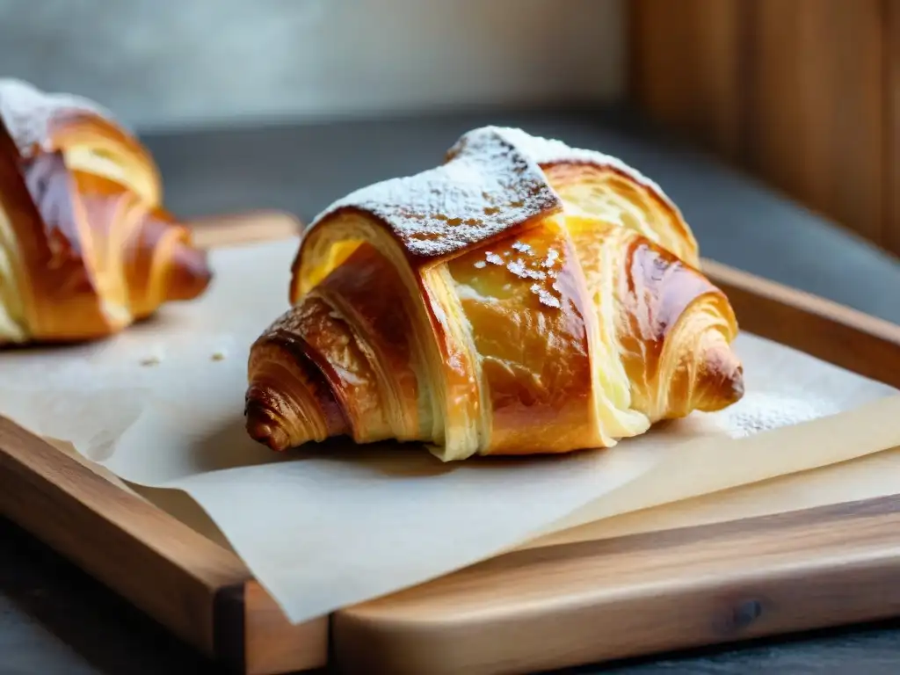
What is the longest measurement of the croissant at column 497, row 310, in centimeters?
13.2 cm, roughly.
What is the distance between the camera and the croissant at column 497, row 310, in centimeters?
Approximately 53.4 cm.
